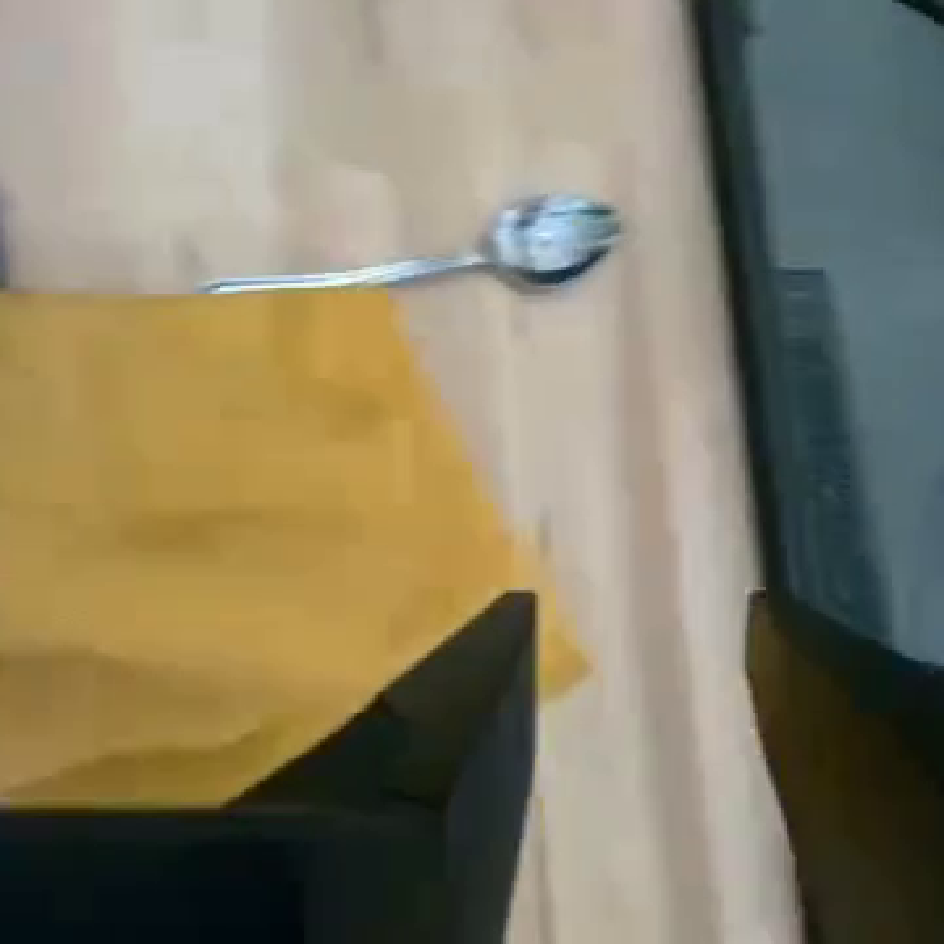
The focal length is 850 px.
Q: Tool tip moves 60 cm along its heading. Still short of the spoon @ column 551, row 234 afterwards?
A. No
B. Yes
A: A.
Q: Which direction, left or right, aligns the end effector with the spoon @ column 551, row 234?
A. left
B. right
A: A.
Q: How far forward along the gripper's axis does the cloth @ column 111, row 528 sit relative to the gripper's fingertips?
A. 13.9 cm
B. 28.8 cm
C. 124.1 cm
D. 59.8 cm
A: A.
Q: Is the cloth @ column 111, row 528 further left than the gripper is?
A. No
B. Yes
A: B.
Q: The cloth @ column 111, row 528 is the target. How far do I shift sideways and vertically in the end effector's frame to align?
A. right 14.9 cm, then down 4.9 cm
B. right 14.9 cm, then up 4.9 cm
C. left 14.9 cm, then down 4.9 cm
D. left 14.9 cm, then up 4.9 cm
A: C.
